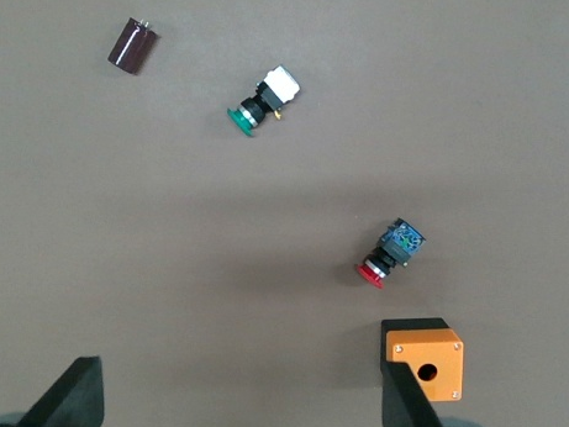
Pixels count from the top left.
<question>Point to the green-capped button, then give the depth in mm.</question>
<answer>[262, 103], 502 millimetres</answer>
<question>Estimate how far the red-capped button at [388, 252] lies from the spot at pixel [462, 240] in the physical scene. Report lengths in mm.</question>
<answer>96 millimetres.</answer>
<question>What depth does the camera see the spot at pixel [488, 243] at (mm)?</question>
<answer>562 millimetres.</answer>
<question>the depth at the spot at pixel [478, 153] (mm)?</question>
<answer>540 millimetres.</answer>
